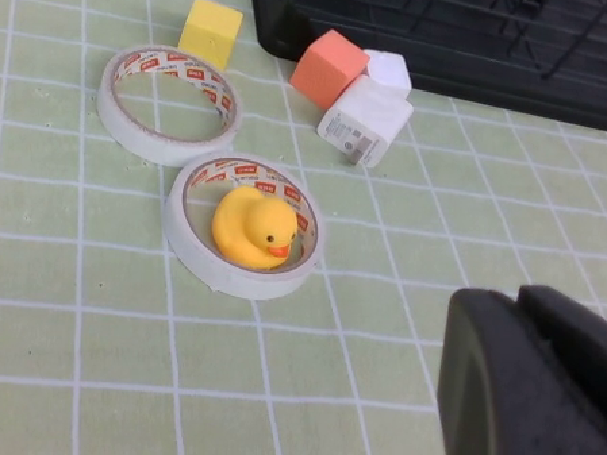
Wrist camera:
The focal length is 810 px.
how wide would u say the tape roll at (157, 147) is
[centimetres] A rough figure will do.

9

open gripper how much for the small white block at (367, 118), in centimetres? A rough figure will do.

5

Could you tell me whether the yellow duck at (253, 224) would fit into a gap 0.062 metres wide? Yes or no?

yes

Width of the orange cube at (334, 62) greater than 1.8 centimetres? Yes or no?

yes

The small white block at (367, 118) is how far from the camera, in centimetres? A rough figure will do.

54

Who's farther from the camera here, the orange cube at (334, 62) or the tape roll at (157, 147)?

orange cube

